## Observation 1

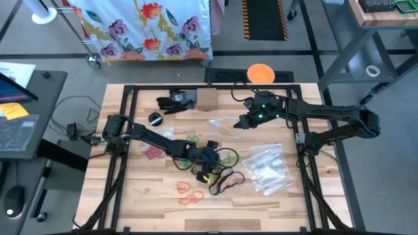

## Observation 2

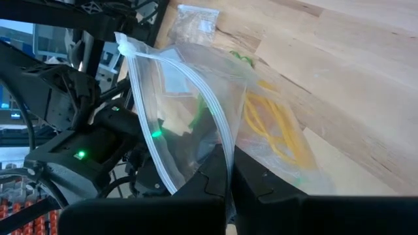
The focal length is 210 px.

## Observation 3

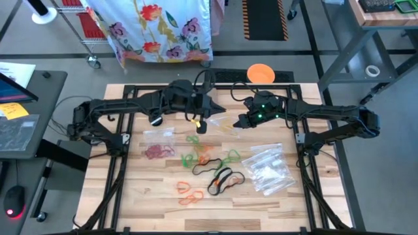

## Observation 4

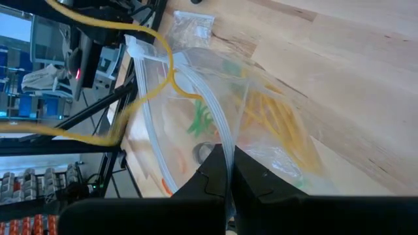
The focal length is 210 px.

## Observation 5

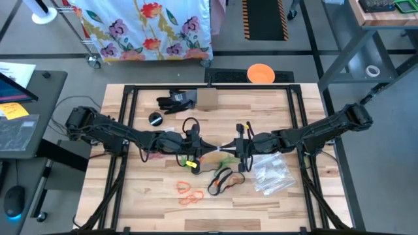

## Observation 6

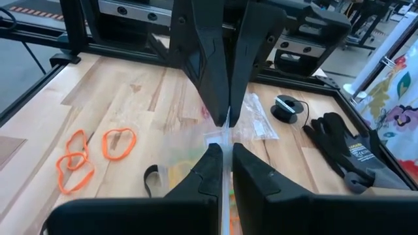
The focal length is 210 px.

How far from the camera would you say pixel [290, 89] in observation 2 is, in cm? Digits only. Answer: 28.6
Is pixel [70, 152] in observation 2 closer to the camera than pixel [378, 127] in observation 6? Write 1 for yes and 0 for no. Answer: 1
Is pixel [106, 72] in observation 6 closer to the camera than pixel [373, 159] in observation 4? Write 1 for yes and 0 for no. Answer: 0
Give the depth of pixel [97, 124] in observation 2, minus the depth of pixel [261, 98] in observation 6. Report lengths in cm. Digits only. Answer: -30.3
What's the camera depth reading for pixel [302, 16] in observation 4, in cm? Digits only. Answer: 27.7
